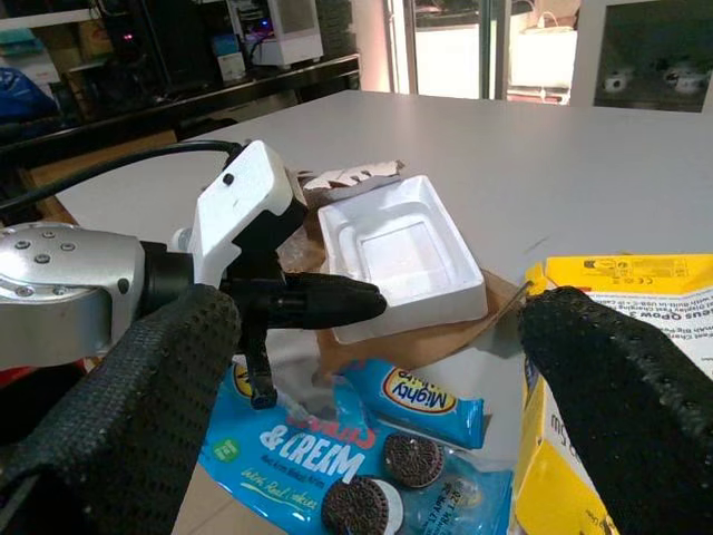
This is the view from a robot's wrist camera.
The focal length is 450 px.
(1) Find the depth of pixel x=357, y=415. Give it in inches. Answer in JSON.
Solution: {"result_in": 9.2}
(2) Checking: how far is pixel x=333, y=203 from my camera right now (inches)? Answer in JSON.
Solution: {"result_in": 17.0}
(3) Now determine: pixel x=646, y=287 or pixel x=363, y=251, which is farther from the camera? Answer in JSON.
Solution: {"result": "pixel x=363, y=251"}
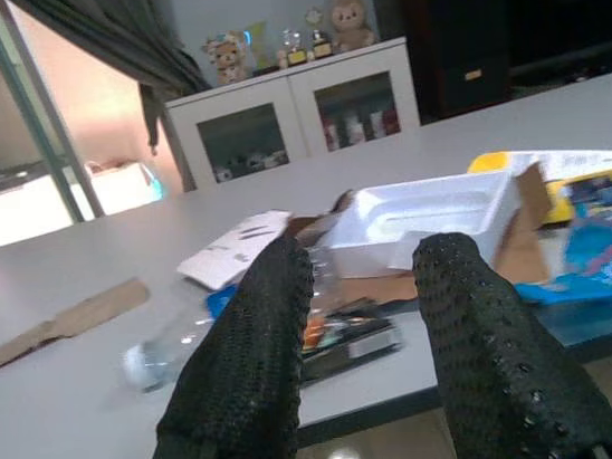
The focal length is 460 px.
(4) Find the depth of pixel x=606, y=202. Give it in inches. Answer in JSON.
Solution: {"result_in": 13.1}
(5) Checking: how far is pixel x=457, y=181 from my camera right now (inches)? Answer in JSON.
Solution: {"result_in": 14.7}
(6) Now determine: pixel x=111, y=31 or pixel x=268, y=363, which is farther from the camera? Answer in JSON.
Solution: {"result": "pixel x=111, y=31"}
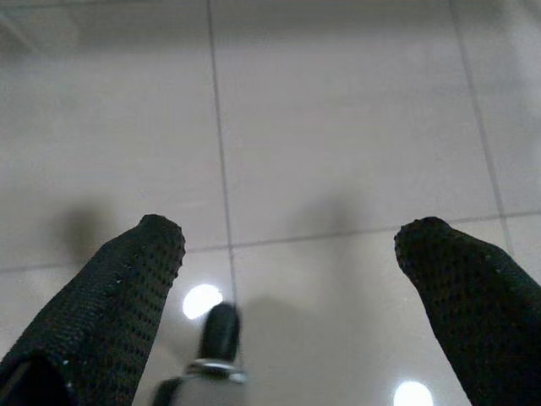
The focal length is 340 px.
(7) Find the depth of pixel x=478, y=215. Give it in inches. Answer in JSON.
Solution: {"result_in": 26.3}
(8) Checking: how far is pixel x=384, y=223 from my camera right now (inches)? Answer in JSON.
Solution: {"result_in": 25.6}
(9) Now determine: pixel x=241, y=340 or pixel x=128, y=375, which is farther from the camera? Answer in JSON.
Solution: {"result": "pixel x=241, y=340"}
